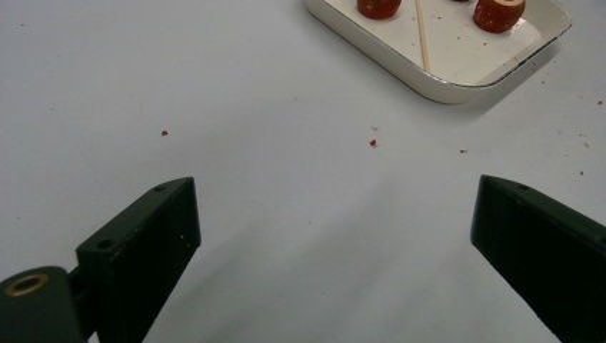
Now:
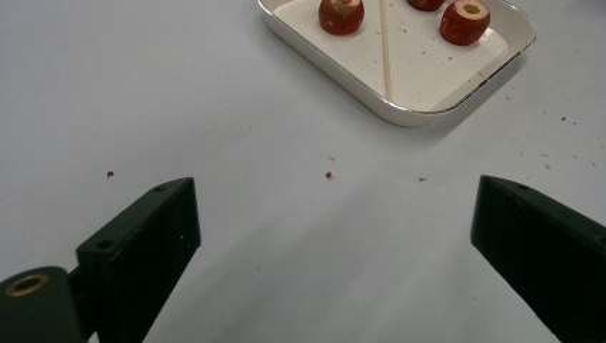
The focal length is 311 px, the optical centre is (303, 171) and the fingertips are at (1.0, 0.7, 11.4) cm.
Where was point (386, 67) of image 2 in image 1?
[423, 49]
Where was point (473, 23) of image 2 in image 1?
[509, 10]
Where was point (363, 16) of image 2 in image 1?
[400, 1]
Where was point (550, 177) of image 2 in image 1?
[590, 156]
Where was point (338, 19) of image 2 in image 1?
[376, 2]
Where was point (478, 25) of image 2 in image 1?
[513, 11]
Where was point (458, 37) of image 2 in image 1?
[492, 24]
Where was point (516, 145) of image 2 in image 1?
[554, 124]
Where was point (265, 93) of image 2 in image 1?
[307, 69]
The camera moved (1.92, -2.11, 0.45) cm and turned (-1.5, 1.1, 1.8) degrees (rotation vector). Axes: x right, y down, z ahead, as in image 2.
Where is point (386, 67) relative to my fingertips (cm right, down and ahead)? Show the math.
Same point in image 1: (423, 49)
Lens distortion: small
Corrected for the turn = (423, 49) rotated by (1.5, -1.1, -1.8) degrees = (413, 37)
Parallax in y = 37 − 67 = -30 px
Pixels from centre = 37 − 171 = -134 px
Depth = (focal length × move down − pixels from centre × move ahead) / parallax = (311 × (-2.11) − (-134) × 0.45) / (-30) = (-656.21 − (-60.3)) / (-30) = -595.91 / (-30) = 19.9 cm
Right of the camera = (x − centre x) × depth / focal length = (386 − 303) × 19.9 / 311 = 5.3 cm
Down from the camera = (y − centre y) × depth / focal length = (67 − 171) × 19.9 / 311 = -6.7 cm
From the fingertips = (right, down, depth) − fingertips = (5.3, -6.7, 19.9) − (1.0, 0.7, 11.4) = (4.3, -7.4, 8.5) cm
Between the fingers? no
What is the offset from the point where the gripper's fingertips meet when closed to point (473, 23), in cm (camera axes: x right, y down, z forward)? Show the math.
Same point in image 1: (509, 10)
Lens distortion: small
Corrected for the turn = (509, 10) rotated by (1.5, -1.1, -1.8) degrees = (498, -5)
Parallax in y = -5 − 23 = -28 px
Pixels from centre = -5 − 171 = -176 px
Depth = (focal length × move down − pixels from centre × move ahead) / parallax = (311 × (-2.11) − (-176) × 0.45) / (-28) = (-656.21 − (-79.2)) / (-28) = -577.01 / (-28) = 20.6 cm
Right of the camera ≈ 11.4 cm
Down from the camera ≈ -9.9 cm
From the fingertips = (right, down, depth) − fingertips = (11.4, -9.9, 20.6) − (1.0, 0.7, 11.4) = (10.4, -10.6, 9.2) cm
Between the fingers? no
